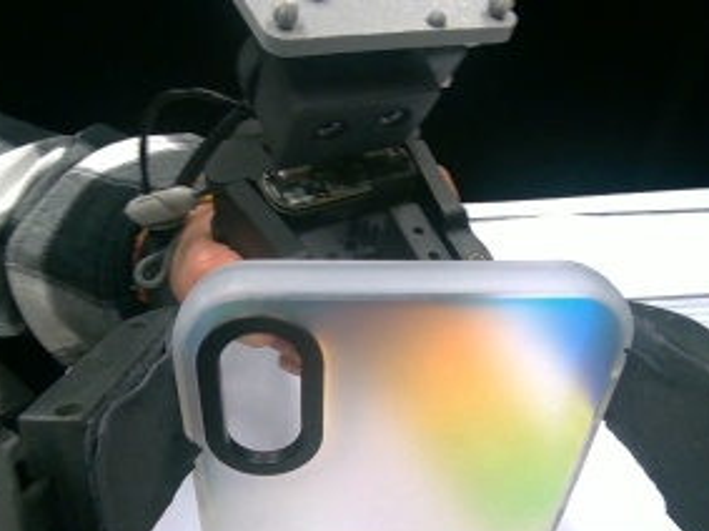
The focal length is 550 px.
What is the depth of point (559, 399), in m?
0.084
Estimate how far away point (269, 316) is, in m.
0.074
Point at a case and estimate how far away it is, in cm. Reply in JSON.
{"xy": [384, 484], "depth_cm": 8.9}
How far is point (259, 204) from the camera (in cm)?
15.6
